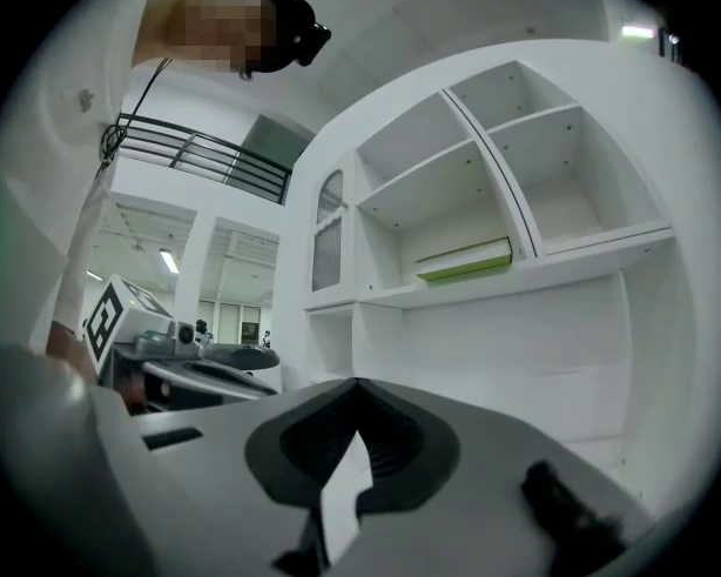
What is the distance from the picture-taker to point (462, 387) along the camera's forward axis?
0.460 m

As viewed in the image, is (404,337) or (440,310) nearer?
(440,310)

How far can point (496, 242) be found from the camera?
0.775 feet

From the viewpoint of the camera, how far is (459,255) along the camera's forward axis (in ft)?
0.907

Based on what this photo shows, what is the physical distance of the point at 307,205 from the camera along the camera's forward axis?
1.624 meters

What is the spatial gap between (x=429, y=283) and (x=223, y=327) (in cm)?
592.5

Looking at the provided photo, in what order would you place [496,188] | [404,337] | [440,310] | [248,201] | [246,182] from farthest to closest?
[246,182], [248,201], [404,337], [440,310], [496,188]

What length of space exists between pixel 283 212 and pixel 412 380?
2.462 m

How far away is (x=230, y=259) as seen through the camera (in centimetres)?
330.7

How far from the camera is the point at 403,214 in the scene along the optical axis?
0.605 metres

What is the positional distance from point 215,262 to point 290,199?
2.674 meters

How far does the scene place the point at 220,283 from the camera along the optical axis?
373.8cm

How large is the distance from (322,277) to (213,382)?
54.7 centimetres

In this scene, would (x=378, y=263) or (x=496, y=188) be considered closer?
(x=496, y=188)

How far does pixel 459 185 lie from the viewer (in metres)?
0.449

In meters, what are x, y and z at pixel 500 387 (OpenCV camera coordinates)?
(0.393, 0.274, 0.383)

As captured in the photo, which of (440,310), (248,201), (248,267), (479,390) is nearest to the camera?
(479,390)

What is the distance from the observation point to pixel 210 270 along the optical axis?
338.8 centimetres

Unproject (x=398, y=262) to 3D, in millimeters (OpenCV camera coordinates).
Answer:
(151, -102, 689)

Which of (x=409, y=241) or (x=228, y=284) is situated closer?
(x=409, y=241)

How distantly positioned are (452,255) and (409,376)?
48.1cm

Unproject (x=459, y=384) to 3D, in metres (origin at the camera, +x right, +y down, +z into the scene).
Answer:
(0.306, 0.295, 0.466)

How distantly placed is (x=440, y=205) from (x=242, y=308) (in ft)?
18.449
